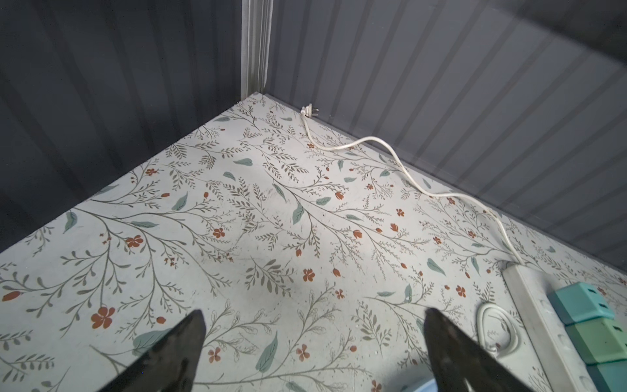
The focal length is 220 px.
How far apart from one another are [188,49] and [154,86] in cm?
8.3

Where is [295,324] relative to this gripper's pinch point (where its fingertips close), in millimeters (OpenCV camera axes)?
(-20, 84, 153)

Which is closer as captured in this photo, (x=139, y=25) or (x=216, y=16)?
(x=139, y=25)

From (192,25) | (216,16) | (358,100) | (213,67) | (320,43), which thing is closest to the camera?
(192,25)

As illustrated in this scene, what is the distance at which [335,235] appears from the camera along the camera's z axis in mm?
335

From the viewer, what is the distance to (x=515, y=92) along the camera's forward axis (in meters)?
0.393

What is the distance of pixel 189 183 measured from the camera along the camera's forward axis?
1.062 feet

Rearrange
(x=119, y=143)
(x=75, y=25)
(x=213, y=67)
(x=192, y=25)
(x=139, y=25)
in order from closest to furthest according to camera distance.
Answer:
(x=75, y=25) < (x=139, y=25) < (x=119, y=143) < (x=192, y=25) < (x=213, y=67)

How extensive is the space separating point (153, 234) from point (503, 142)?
2.040ft

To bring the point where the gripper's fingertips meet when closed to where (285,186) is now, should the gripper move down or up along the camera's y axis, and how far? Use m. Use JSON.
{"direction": "up", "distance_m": 0.065}

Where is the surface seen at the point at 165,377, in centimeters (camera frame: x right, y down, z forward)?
(-4.8, 5.5, 7.1)

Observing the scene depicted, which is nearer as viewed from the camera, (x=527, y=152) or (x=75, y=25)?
(x=75, y=25)

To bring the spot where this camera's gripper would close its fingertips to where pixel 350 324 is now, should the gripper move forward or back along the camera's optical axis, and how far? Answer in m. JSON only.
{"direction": "forward", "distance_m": 0.167}

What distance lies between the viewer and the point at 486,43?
0.370 meters

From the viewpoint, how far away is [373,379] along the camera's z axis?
234mm

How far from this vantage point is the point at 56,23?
215 millimetres

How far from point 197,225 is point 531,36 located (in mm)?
568

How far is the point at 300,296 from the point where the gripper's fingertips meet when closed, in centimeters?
18.5

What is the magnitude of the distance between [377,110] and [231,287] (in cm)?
44.7

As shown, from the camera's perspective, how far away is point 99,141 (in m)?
0.295

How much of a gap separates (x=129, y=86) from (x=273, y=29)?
31.8 cm

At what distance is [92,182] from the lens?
0.309 metres

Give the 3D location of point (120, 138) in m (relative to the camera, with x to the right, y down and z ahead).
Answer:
(-0.282, -0.078, 0.320)

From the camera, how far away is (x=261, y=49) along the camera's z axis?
1.655 ft

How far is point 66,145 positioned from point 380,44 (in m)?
0.505

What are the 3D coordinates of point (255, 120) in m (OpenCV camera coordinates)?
(-0.123, -0.147, 0.461)
